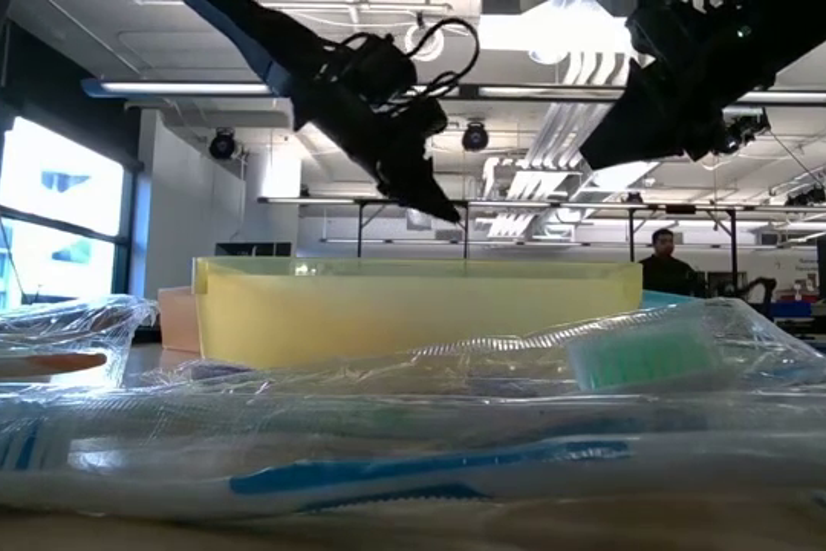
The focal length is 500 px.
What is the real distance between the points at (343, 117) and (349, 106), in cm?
1.4
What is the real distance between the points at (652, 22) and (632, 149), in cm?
12.2
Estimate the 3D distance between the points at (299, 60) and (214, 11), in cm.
9.1
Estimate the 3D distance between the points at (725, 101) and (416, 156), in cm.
29.1
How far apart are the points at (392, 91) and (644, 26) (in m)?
0.329
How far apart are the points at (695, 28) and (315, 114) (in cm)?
37.2
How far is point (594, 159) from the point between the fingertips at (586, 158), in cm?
1.4
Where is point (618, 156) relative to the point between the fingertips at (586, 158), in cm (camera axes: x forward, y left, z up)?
0.1, -2.8, 0.1
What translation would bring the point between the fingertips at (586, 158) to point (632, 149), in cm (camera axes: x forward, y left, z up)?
-0.3, -3.9, 0.7
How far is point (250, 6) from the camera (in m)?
0.512
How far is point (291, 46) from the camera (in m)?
0.510
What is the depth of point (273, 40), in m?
0.508
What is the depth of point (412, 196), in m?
0.554
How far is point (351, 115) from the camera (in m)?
0.541
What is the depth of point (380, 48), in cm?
57.6
